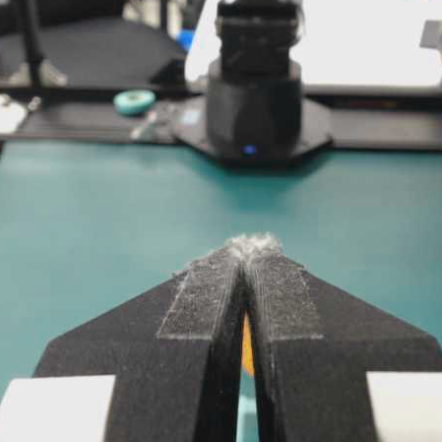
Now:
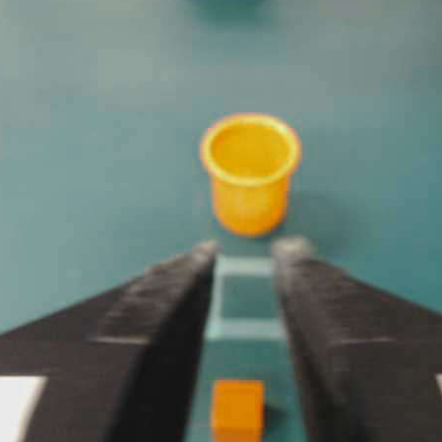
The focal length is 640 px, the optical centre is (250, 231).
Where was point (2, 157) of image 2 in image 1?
[59, 309]
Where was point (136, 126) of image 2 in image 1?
hidden
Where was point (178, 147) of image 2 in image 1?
hidden
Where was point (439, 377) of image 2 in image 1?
on the gripper
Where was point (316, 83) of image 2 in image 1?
[327, 261]
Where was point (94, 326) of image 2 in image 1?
on the gripper
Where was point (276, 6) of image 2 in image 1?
[293, 200]
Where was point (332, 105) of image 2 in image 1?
[340, 279]
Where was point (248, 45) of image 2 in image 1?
[270, 230]
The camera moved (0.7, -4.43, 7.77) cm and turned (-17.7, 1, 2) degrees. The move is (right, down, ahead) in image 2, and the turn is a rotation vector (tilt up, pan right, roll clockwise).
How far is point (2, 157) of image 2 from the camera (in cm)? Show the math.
In image 1: (59, 309)
Lens distortion: small
Corrected for the turn = (59, 309) rotated by (17.7, -1, -2) degrees = (44, 116)
Parallax in x = 44 - 2 = 42 px
Pixels from centre = 44 - 250 = -206 px
Depth = (focal length * move right - pixels from centre * move ahead) / parallax = (640 * 0.7 - (-206) * 7.77) / 42 = (448 - (-1600.62)) / 42 = 2048.62 / 42 = 48.8 cm
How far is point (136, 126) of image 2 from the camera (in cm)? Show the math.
In image 1: hidden, so can't triangulate
Depth by eye: about 50.8 cm
